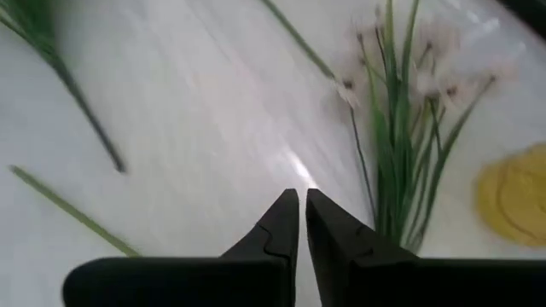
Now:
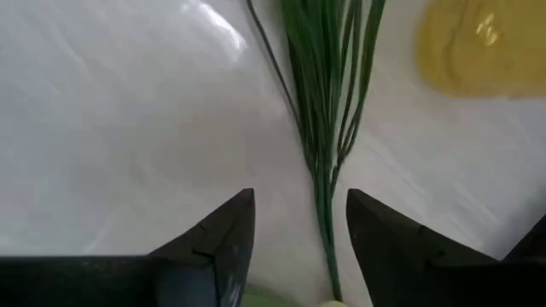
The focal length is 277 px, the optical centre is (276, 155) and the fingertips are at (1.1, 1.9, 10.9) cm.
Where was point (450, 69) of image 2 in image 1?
[506, 218]
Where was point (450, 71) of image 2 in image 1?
[506, 218]
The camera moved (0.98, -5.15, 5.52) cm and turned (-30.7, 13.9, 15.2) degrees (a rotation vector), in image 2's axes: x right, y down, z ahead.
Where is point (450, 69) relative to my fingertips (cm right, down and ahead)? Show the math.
Match in image 1: (506, 218)
Lens distortion: small
Corrected for the turn = (506, 218) rotated by (30.7, -13.9, -15.2) degrees = (410, 18)
Parallax in y = 18 - 69 = -51 px
Pixels from centre = 18 - 155 = -137 px
Depth = (focal length × move down - pixels from centre × move ahead) / parallax = (277 × (-5.15) - (-137) × 5.52) / (-51) = (-1426.55 - (-756.24)) / (-51) = -670.31 / (-51) = 13.1 cm
Right of the camera = (x - centre x) × depth / focal length = (450 - 276) × 13.1 / 277 = 8.2 cm
Down from the camera = (y - centre y) × depth / focal length = (69 - 155) × 13.1 / 277 = -4.1 cm
Offset = (right, down, depth) - fingertips = (8.2, -4.1, 13.1) - (1.1, 1.9, 10.9) = (7.1, -6.0, 2.2) cm
Is that point where the fingertips would close? no
